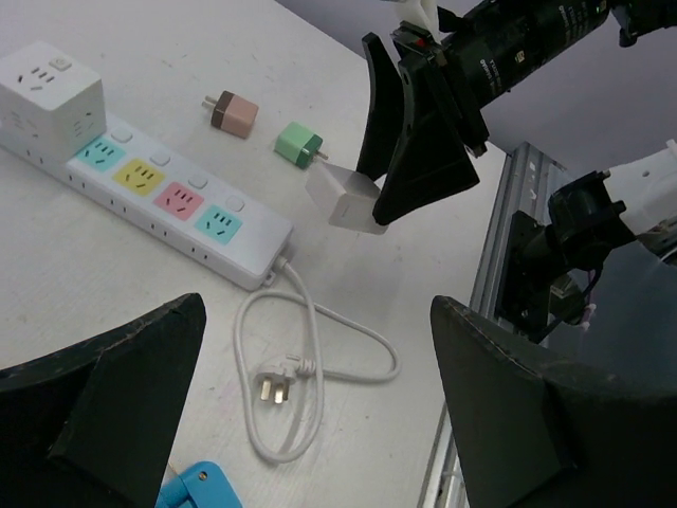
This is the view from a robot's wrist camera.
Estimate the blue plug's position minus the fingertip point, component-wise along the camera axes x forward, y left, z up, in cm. [13.7, 8.4, -14.3]
